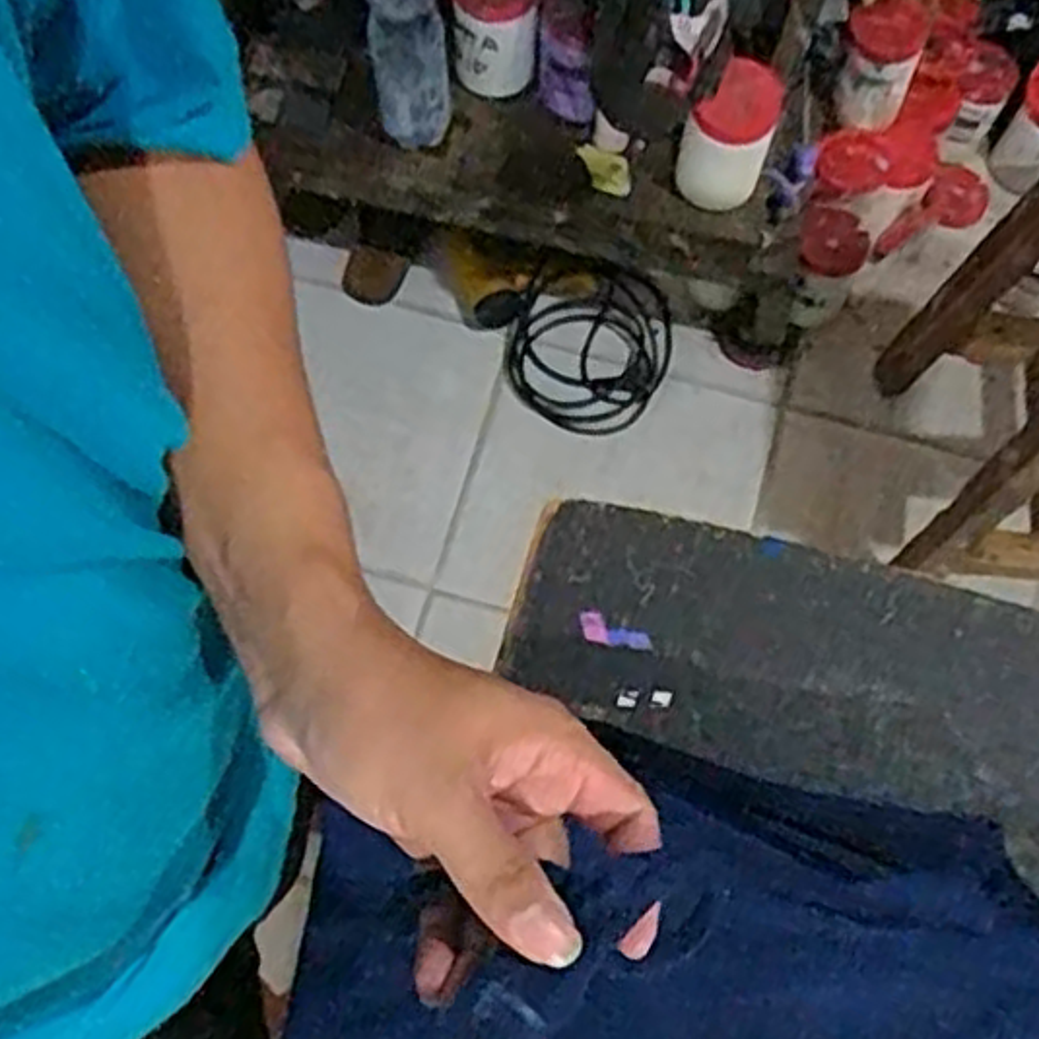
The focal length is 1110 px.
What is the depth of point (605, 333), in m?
1.557
